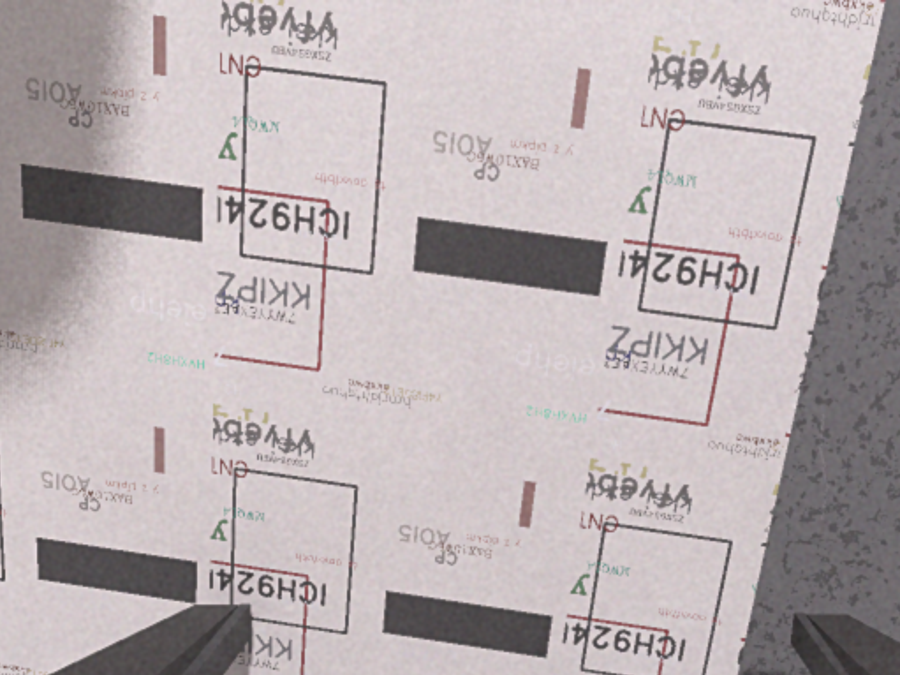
Q1. camera view, up or down, to get the fingers pointed at the book
A1. It's up.

Q2. The book, relative to the gripper: left side or right side?
A2. My answer: left.

Q3. Along the approach direction, how far is the spot at (825,573) past the fingertips?
A3. 1 centimetre or so.

